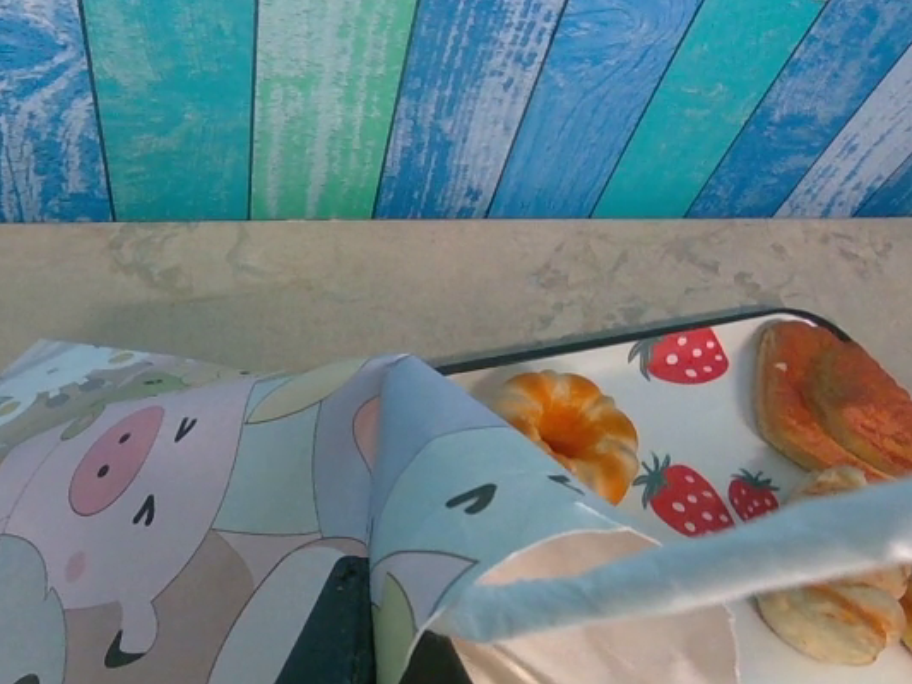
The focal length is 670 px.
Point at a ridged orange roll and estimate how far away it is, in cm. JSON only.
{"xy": [562, 411], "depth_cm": 36.6}
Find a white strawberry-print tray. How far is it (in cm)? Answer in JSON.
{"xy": [710, 477], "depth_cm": 40.8}
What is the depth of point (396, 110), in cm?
45.0
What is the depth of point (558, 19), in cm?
42.0
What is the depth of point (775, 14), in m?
0.446
